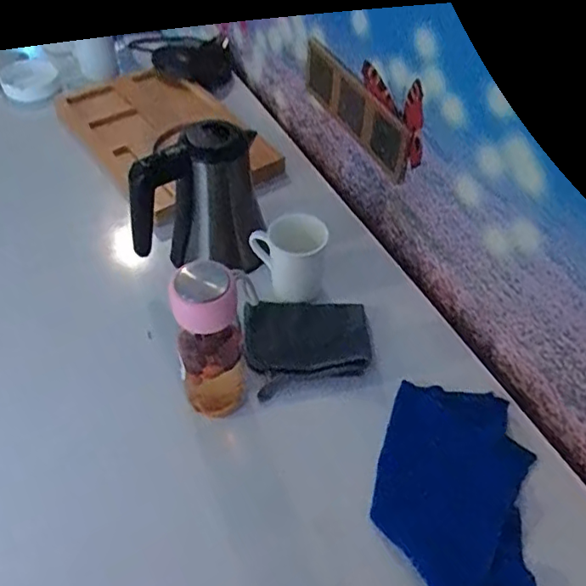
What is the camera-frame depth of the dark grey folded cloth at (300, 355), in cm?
73.8
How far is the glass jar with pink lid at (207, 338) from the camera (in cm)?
61.2
